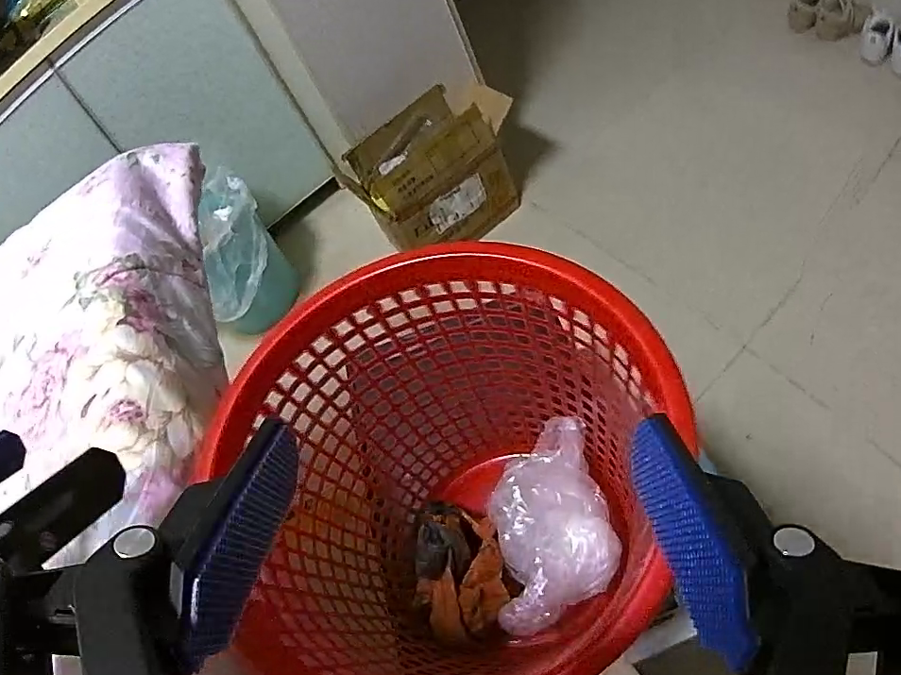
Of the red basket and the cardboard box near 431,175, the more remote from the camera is the cardboard box.
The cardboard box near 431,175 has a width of 28.8cm.
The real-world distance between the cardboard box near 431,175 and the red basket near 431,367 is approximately 78.0cm.
